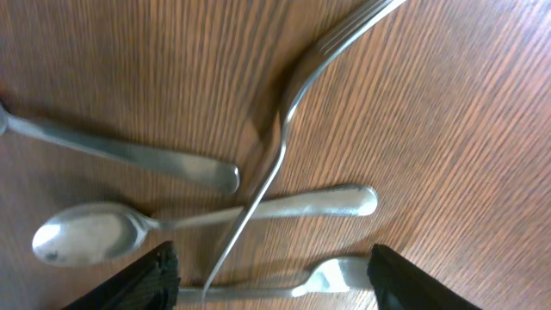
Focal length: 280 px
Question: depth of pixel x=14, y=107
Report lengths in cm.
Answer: Approximately 14.8 cm.

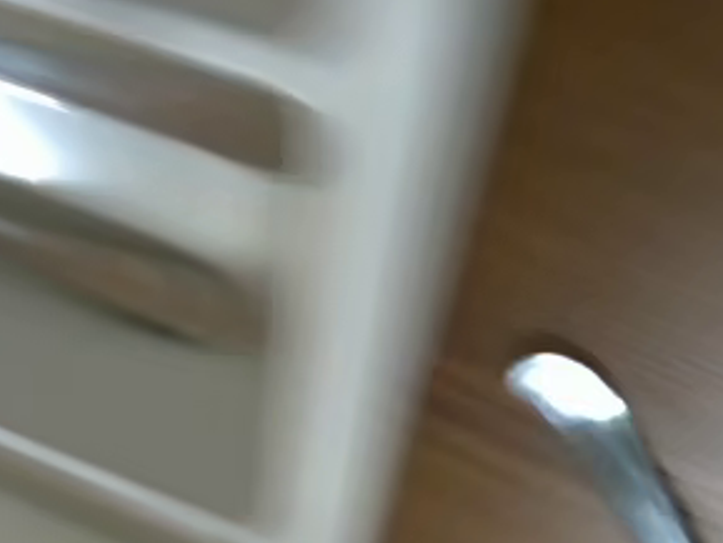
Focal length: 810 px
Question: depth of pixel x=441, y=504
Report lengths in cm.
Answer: Approximately 21.4 cm.

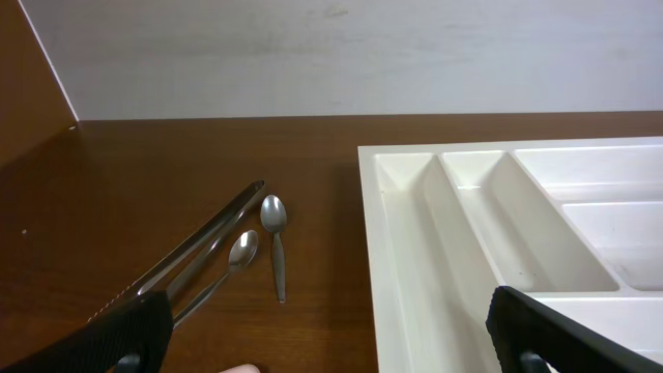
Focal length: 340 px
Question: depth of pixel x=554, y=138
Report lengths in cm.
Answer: Approximately 50.7 cm.

